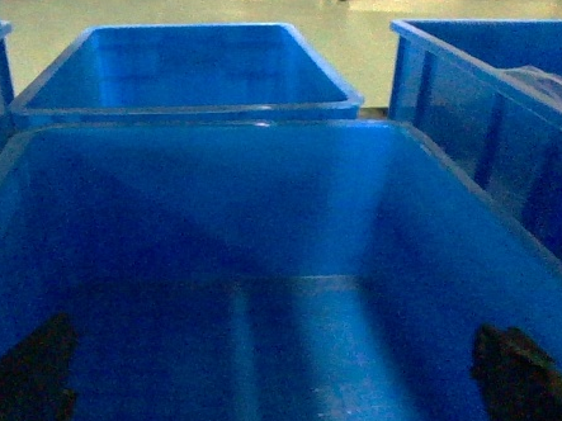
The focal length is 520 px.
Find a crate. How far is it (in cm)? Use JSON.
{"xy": [208, 71], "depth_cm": 82.8}
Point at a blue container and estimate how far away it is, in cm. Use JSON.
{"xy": [278, 291], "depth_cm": 47.5}
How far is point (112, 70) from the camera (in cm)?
81.4
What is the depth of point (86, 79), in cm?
72.3
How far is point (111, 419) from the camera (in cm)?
35.7
